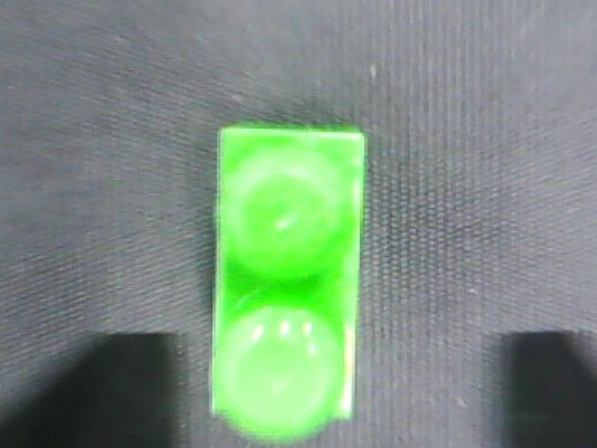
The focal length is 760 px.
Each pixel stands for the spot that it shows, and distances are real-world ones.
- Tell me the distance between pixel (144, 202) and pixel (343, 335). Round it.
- 7 centimetres
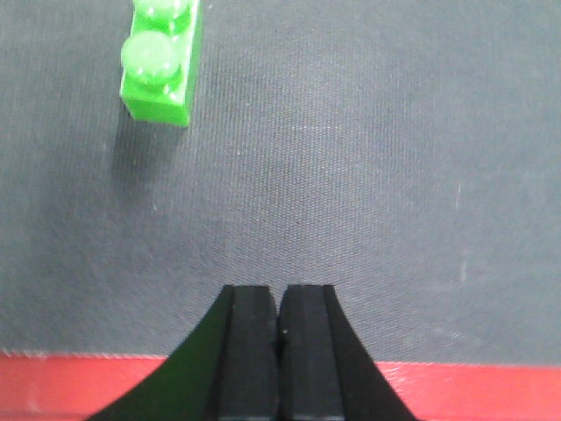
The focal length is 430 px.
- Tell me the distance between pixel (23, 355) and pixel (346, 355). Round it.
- 21 centimetres
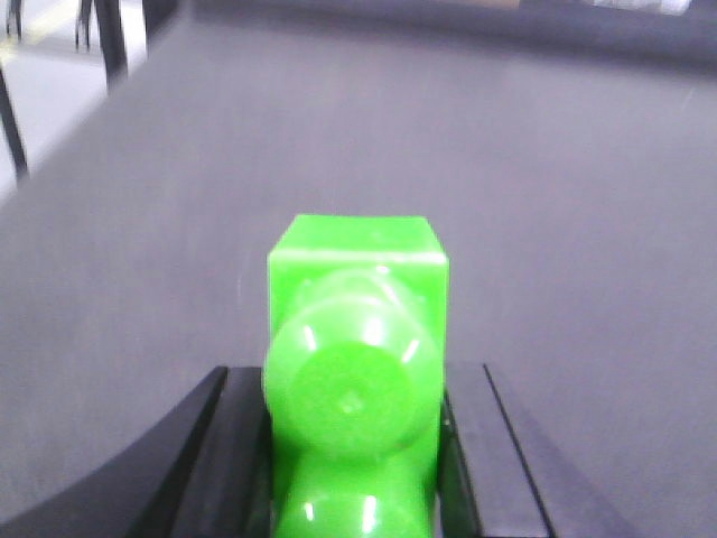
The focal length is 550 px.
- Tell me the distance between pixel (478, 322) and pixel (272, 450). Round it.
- 35 centimetres
